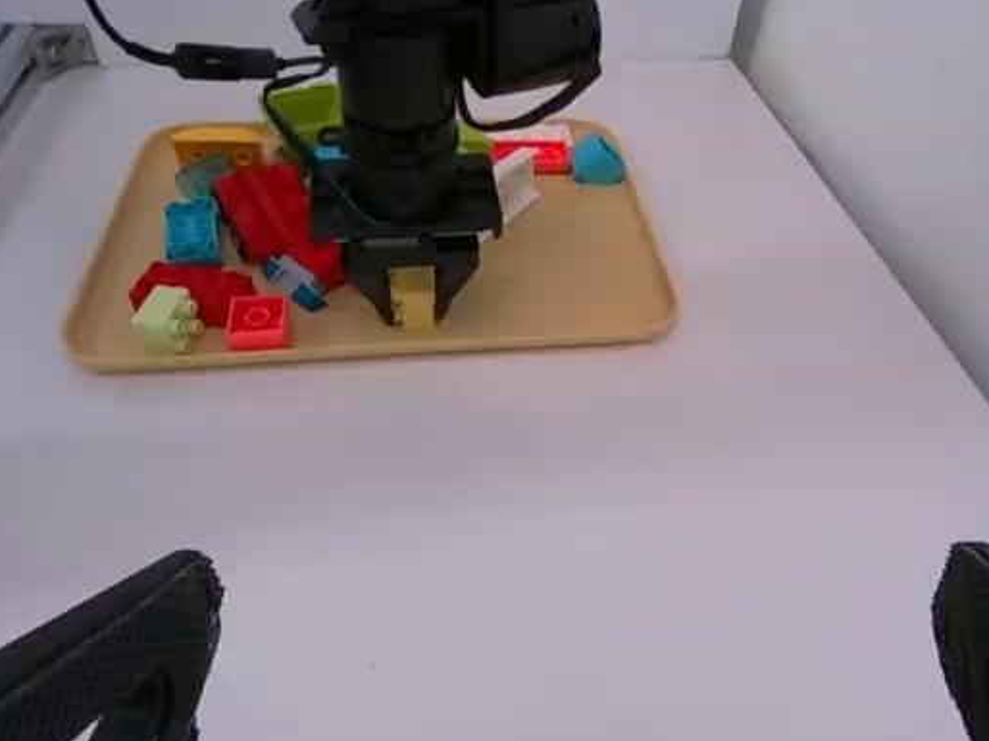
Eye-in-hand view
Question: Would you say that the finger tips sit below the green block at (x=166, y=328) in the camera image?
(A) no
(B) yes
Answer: (B) yes

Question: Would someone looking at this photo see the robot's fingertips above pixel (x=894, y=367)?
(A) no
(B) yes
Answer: (A) no

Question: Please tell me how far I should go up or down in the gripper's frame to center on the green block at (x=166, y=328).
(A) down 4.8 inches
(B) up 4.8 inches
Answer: (A) down 4.8 inches

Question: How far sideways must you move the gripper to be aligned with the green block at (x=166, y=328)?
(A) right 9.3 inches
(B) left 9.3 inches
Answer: (B) left 9.3 inches

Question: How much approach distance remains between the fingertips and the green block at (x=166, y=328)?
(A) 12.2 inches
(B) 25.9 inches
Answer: (A) 12.2 inches

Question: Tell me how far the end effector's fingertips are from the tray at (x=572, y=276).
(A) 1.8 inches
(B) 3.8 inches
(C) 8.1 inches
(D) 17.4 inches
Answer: (D) 17.4 inches

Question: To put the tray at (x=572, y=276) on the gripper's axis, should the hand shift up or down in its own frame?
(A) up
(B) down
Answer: (B) down

